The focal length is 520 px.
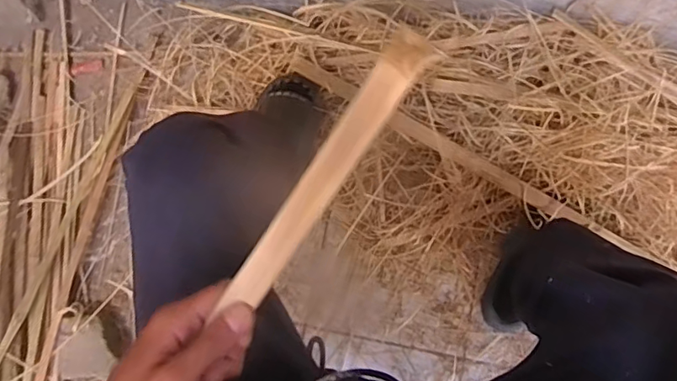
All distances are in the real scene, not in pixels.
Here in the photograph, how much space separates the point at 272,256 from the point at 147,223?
7.24 inches

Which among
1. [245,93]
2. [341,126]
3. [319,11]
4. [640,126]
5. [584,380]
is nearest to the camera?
[341,126]

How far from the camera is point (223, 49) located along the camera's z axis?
981 mm

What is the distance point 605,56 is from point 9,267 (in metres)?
1.098

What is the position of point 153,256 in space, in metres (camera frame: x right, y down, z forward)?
(-0.171, 0.061, 0.498)

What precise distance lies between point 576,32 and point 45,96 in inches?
39.08

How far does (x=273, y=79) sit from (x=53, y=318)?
1.896 feet

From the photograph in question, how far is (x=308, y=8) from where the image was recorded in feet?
3.052

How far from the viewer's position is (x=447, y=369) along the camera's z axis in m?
0.937

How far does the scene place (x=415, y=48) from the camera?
324 millimetres

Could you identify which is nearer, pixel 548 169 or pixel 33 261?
pixel 548 169

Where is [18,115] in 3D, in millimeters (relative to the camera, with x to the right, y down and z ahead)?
(-622, -147, 1048)

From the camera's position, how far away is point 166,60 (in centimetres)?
98.7

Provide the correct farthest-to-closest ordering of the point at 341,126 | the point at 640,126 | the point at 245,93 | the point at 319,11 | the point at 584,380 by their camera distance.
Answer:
the point at 245,93 → the point at 319,11 → the point at 640,126 → the point at 584,380 → the point at 341,126

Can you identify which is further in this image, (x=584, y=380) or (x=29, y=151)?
(x=29, y=151)

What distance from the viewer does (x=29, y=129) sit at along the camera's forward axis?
1.029 m

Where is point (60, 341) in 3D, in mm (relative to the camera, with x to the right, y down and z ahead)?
(-475, 259, 934)

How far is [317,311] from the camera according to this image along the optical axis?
96.4cm

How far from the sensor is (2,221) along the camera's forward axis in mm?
985

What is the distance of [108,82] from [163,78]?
140mm

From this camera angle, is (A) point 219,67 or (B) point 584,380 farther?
(A) point 219,67

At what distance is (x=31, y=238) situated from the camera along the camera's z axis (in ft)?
3.242

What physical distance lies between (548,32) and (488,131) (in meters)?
0.191
